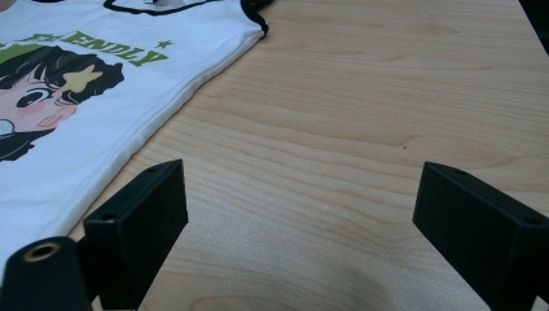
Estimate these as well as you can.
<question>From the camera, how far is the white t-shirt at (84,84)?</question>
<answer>22.8 centimetres</answer>
